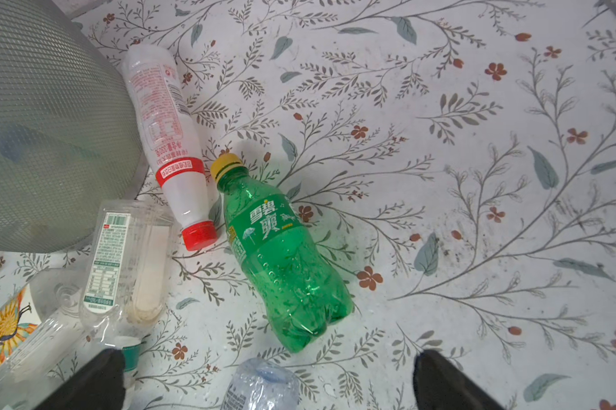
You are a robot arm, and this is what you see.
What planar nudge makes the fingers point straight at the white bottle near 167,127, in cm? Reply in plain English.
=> Relative to where the gripper currently aims, the white bottle near 167,127 lies 9.3 centimeters left and 1.4 centimeters up.
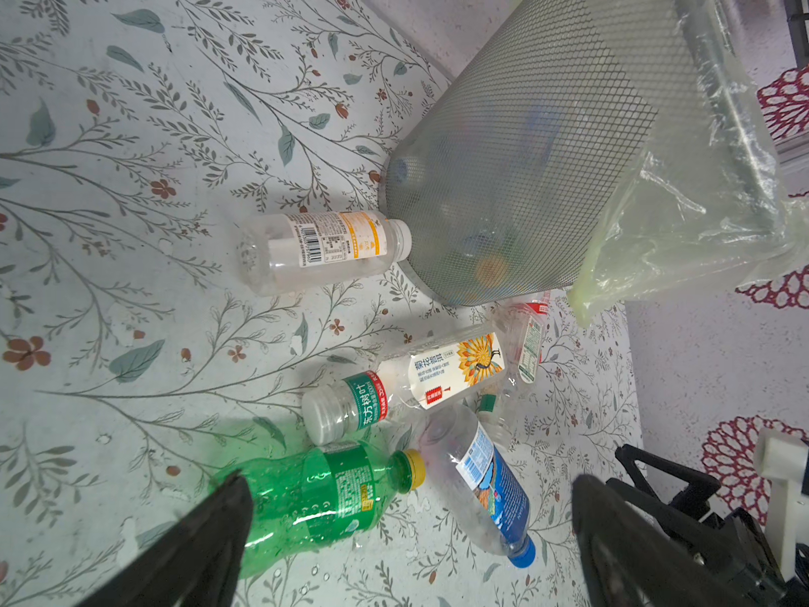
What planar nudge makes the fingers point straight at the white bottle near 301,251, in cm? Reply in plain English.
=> Relative to where the gripper currently aims, the white bottle near 301,251 lies 8.2 centimeters left and 0.6 centimeters up.
